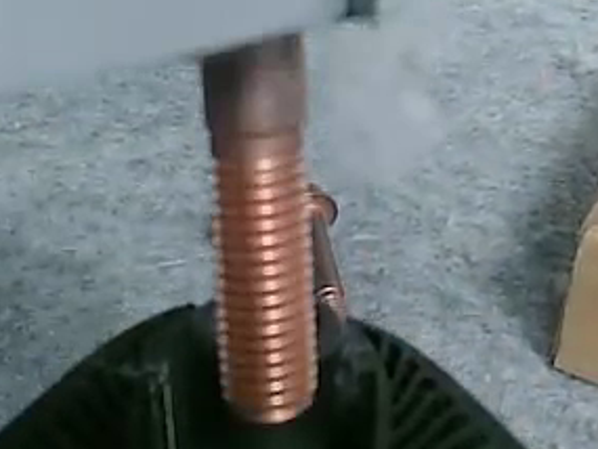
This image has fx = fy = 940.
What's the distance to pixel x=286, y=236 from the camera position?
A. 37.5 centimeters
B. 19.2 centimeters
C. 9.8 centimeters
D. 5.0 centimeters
C
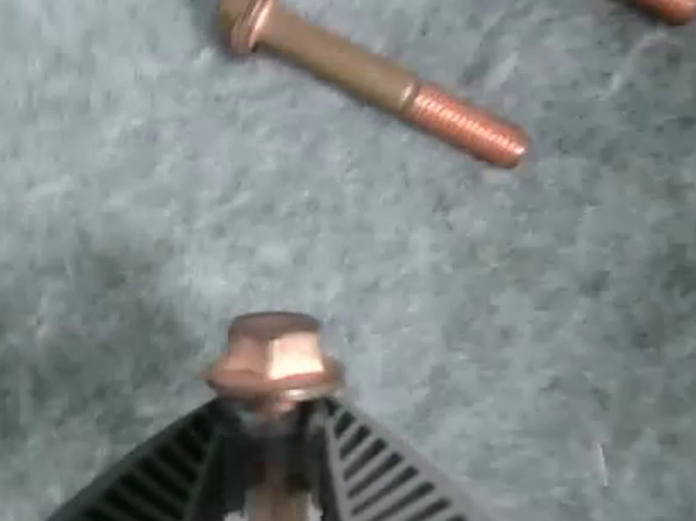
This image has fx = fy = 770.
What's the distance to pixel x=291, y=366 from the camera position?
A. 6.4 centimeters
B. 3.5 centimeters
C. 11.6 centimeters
C
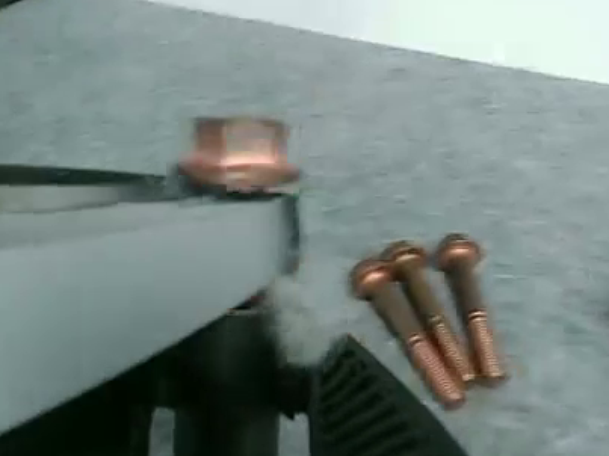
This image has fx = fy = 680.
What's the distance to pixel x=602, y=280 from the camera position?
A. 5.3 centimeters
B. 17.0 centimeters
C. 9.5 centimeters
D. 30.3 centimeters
D
